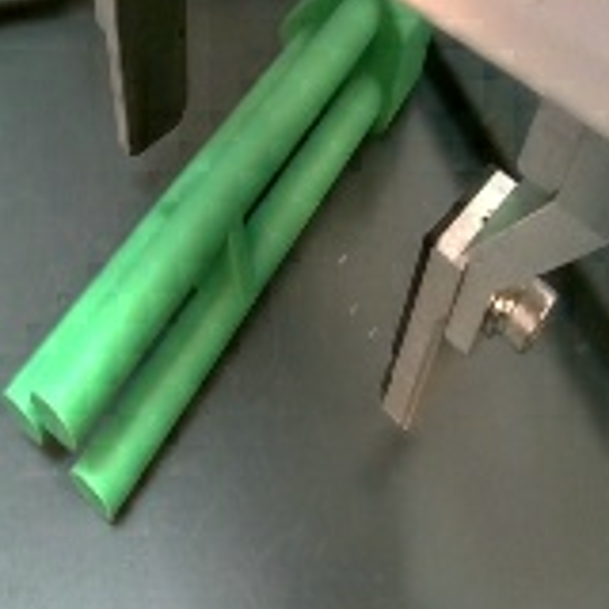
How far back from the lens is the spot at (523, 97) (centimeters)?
The spot at (523, 97) sits 18.7 centimeters from the camera.
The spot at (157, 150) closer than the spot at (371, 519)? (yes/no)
No.
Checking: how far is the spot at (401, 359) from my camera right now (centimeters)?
The camera sees the spot at (401, 359) at a depth of 12.7 centimeters.
